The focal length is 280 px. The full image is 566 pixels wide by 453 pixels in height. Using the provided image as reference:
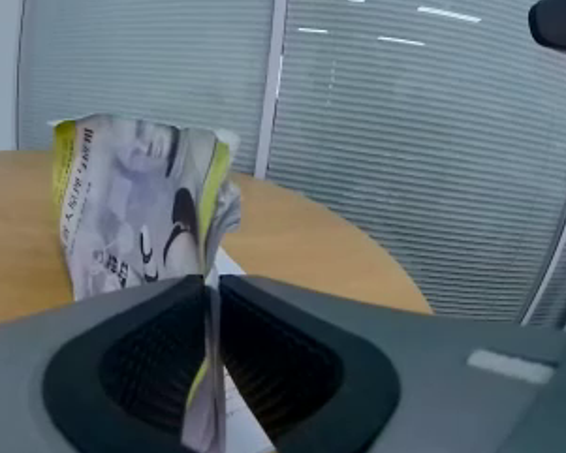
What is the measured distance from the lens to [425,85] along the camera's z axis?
2.405ft

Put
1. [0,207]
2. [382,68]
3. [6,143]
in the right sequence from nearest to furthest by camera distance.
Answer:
1. [0,207]
2. [382,68]
3. [6,143]

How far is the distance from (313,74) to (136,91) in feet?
1.875

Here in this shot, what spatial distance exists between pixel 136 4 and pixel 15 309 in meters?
0.943

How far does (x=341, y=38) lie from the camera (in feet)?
2.259

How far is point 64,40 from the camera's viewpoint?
680mm

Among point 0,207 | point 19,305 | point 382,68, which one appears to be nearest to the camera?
point 19,305

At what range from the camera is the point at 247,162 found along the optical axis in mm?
839

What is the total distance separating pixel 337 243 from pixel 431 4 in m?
0.736

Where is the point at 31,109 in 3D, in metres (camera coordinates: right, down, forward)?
(-1.018, -0.421, 0.795)

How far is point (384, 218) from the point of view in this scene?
0.891 m

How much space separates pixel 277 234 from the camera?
0.458 metres

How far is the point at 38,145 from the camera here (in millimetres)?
858

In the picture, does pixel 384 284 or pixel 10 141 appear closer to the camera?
pixel 384 284

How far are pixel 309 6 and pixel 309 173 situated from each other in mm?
489

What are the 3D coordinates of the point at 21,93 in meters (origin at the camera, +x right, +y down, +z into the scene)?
(-1.075, -0.497, 0.765)

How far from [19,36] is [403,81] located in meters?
1.466

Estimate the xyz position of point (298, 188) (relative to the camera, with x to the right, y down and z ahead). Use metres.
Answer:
(0.047, -0.110, 0.866)

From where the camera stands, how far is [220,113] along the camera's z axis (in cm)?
78.6

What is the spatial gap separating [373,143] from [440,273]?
1.618 feet

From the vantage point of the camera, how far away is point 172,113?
0.789 m

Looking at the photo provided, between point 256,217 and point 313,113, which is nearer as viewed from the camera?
point 256,217

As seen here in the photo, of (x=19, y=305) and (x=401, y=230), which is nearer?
(x=19, y=305)
